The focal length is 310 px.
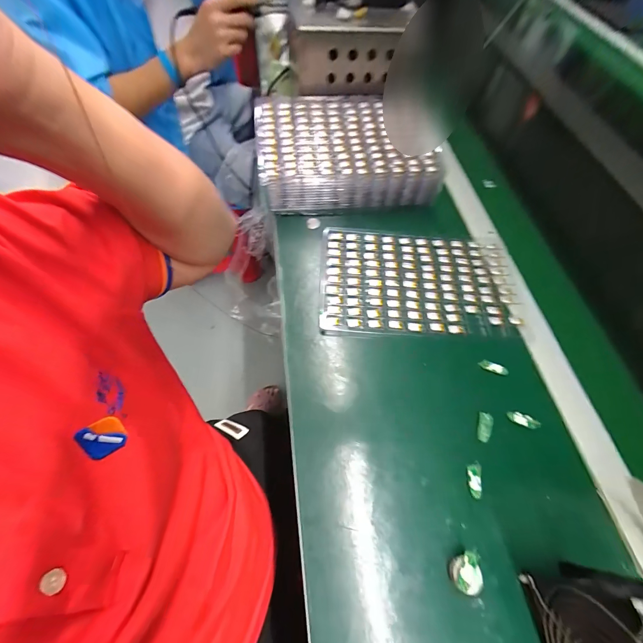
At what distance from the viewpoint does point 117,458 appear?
220 mm

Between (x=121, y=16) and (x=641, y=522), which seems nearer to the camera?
(x=641, y=522)

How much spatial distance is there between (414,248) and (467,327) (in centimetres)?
13.7

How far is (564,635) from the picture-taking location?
0.235 metres

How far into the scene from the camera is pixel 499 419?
1.128ft

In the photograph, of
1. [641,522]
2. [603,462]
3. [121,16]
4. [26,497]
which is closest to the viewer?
[26,497]

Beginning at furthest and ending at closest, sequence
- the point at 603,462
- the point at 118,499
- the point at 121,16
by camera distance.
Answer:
the point at 121,16
the point at 603,462
the point at 118,499

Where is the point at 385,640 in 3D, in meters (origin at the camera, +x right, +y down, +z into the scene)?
(0.051, 0.253, 0.247)

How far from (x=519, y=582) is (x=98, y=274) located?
1.405 ft

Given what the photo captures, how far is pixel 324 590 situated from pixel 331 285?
312 millimetres

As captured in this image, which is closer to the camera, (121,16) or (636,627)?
(636,627)

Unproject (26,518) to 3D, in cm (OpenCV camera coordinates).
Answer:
(-15.9, 10.6, 16.8)

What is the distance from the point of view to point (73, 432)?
0.657 ft

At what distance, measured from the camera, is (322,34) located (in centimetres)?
44.4

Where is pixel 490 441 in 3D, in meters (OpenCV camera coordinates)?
(0.179, 0.127, 0.331)

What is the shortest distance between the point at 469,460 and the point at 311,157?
0.425m

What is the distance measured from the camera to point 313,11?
0.460 meters

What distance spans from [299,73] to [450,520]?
73.2 cm

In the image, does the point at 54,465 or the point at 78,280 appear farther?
the point at 78,280

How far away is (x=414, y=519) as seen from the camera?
292 mm

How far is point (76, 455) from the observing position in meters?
0.199

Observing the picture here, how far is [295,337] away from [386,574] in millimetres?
243

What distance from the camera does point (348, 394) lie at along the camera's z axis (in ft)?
1.153
